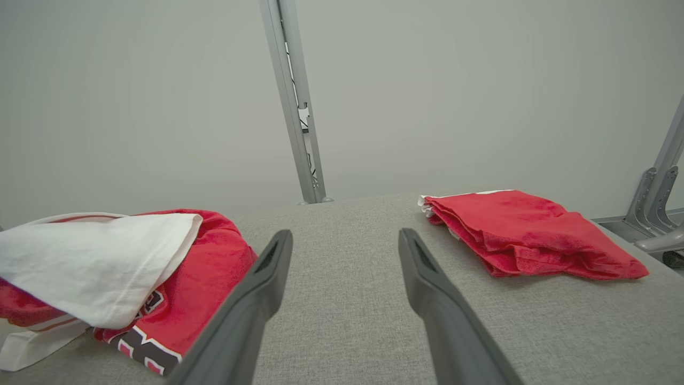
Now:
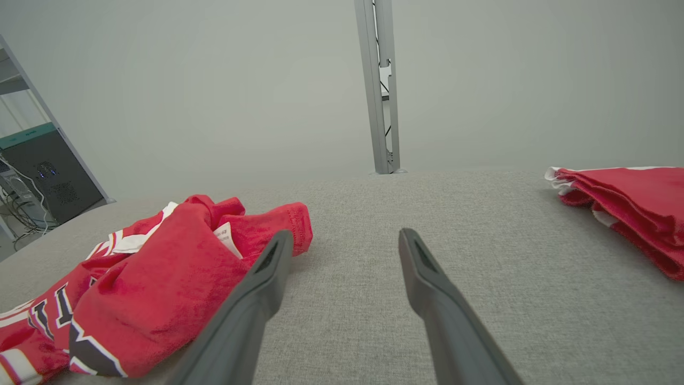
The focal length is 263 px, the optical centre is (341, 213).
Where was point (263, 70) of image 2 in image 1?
[185, 107]
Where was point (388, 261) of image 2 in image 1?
[286, 284]
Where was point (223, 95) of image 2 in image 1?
[143, 131]
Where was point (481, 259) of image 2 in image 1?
[360, 274]
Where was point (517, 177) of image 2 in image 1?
[404, 203]
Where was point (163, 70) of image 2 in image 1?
[75, 105]
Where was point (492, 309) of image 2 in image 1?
[360, 315]
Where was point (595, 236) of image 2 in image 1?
[446, 248]
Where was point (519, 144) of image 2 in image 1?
[422, 172]
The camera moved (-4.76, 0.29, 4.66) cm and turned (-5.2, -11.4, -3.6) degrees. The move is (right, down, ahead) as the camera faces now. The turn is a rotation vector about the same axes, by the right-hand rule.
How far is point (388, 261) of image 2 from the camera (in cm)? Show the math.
In image 1: (286, 284)
Lens distortion: small
With the camera's turn undone = (286, 284) rotated by (5.2, 11.4, 3.6) degrees = (336, 256)
Shift in x = 336 − 388 = -52 px
Pixels from centre = 336 − 341 = -5 px
Depth = (focal length × move right − pixels from centre × move ahead) / shift = (263 × (-4.76) − (-5) × 4.66) / (-52) = (-1251.88 − (-23.3)) / (-52) = -1228.58 / (-52) = 23.6 cm
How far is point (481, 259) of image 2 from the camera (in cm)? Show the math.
In image 1: (360, 274)
Lens distortion: small
With the camera's turn undone = (360, 274) rotated by (5.2, 11.4, 3.6) degrees = (410, 254)
Shift in x = 410 − 481 = -71 px
Pixels from centre = 410 − 341 = 69 px
Depth = (focal length × move right − pixels from centre × move ahead) / shift = (263 × (-4.76) − 69 × 4.66) / (-71) = (-1251.88 − 321.54) / (-71) = -1573.42 / (-71) = 22.2 cm
